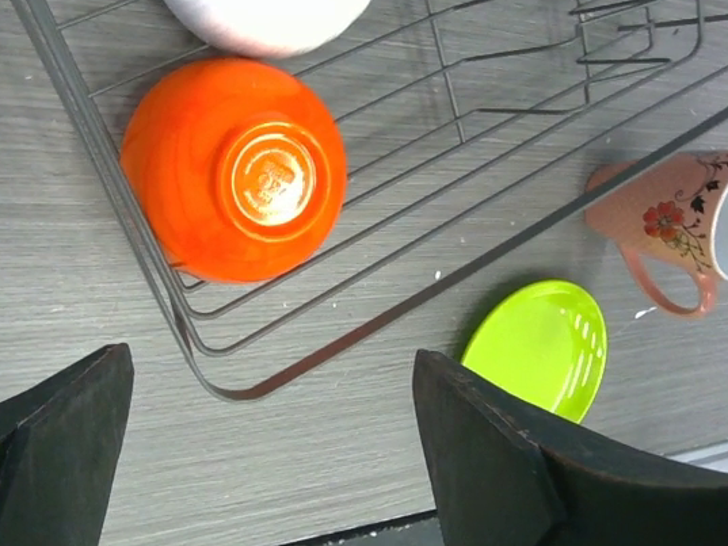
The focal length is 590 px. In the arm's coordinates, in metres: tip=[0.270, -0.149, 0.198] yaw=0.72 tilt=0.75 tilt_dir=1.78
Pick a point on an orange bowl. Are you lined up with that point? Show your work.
Orange bowl: at (235, 167)
Where the gripper would land if lowered straight down: (131, 248)
Gap right in the picture ≈ 0.028 m
Gap up in the picture ≈ 0.044 m
Picture right, in the arm's axes = (cos(yaw), sin(yaw)) = (cos(0.72), sin(0.72)) = (0.752, 0.659)
Picture up, in the arm's axes = (-sin(yaw), cos(yaw)) = (-0.659, 0.752)
Move = gap right · picture right + gap up · picture up = 0.028 · (0.752, 0.659) + 0.044 · (-0.659, 0.752) = (-0.008, 0.052) m
New position = tip + move = (0.270, -0.149) + (-0.008, 0.052) = (0.262, -0.097) m
Length of the move = √((-0.008)² + 0.052²) = 0.053 m
Lined up (within 0.02 m)? 0.053 ≥ 0.02, so no
